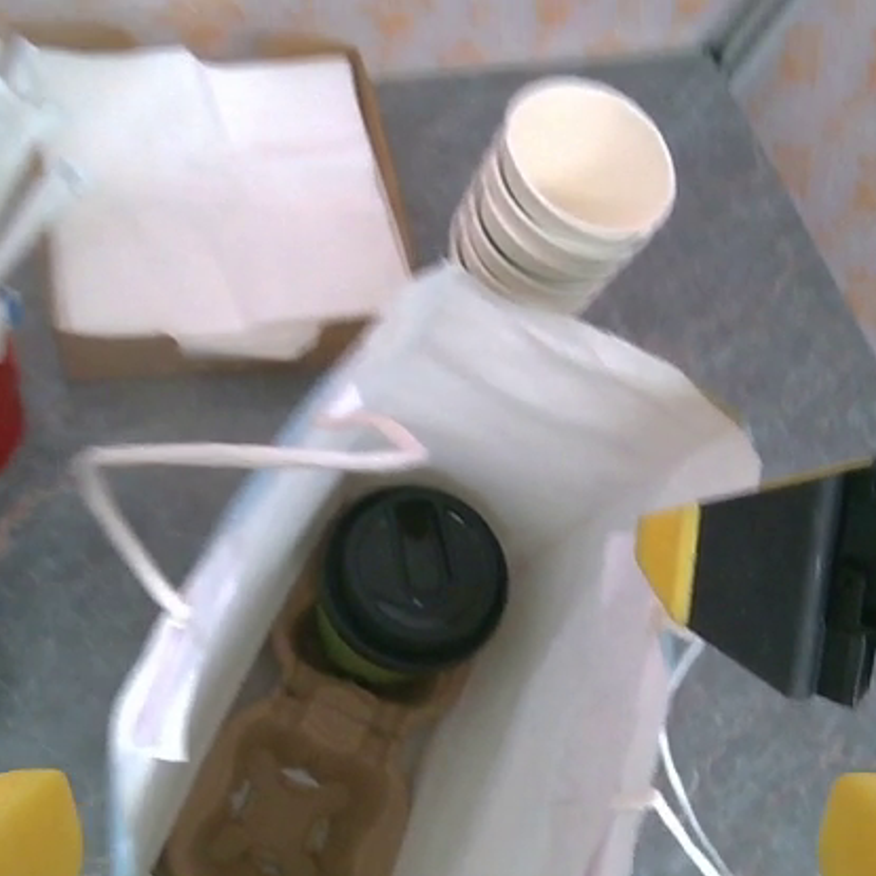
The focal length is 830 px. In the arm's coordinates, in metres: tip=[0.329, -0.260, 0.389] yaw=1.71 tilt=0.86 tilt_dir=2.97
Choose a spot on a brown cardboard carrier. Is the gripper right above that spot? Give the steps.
Brown cardboard carrier: pixel (269, 820)
Spot straight below the gripper: (220, 815)
Gap right in the image ≈ 0.025 m
Gap up in the image ≈ -0.002 m
Image right, in the arm's axes = (cos(yaw), sin(yaw)) = (cos(1.71), sin(1.71)) = (-0.139, 0.990)
Image up, in the arm's axes = (-sin(yaw), cos(yaw)) = (-0.990, -0.139)
Move = gap right × image right + gap up × image up = 0.025 × (-0.139, 0.990) + (-0.002) × (-0.990, -0.139) = (-0.001, 0.025) m
New position = tip + move = (0.329, -0.260) + (-0.001, 0.025) = (0.328, -0.235) m
Length of the move = √((-0.001)² + 0.025²) = 0.025 m
Lined up (within 0.02 m)? 0.025 ≥ 0.02, so no
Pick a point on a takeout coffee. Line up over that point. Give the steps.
Takeout coffee: pixel (412, 583)
Spot straight below the gripper: (220, 815)
Gap right in the image ≈ 0.068 m
Gap up in the image ≈ 0.096 m
Image right, in the arm's axes = (cos(yaw), sin(yaw)) = (cos(1.71), sin(1.71)) = (-0.139, 0.990)
Image up, in the arm's axes = (-sin(yaw), cos(yaw)) = (-0.990, -0.139)
Move = gap right × image right + gap up × image up = 0.068 × (-0.139, 0.990) + 0.096 × (-0.990, -0.139) = (-0.104, 0.054) m
New position = tip + move = (0.329, -0.260) + (-0.104, 0.054) = (0.225, -0.206) m
Length of the move = √((-0.104)² + 0.054²) = 0.117 m
Lined up to begin with (within 0.02 m)? 0.117 ≥ 0.02, so no
